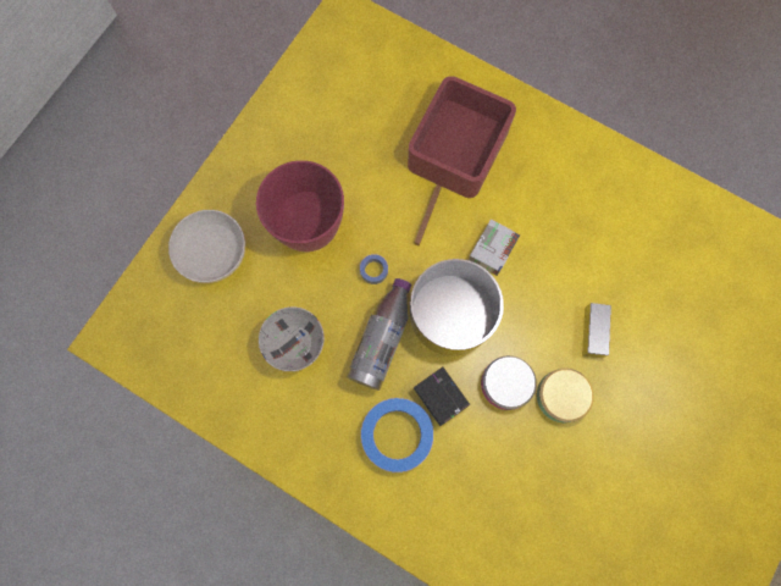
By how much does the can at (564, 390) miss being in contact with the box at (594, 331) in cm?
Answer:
3.4 cm
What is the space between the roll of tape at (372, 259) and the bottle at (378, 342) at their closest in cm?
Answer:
1.9 cm
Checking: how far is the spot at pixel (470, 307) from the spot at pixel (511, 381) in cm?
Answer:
14.4 cm
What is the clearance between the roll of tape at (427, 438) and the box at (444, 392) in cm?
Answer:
0.7 cm
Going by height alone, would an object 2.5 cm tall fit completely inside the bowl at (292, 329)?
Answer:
Yes
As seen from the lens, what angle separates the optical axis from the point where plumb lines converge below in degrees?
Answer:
14°
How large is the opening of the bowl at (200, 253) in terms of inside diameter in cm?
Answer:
12.2 cm
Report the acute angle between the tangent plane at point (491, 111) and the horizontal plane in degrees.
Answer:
89°
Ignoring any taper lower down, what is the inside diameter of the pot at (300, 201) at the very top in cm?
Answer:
13.3 cm
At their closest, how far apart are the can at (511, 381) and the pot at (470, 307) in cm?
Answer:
3.2 cm
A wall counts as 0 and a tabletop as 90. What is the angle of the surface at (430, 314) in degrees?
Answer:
90°
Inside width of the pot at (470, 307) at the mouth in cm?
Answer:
13.7 cm
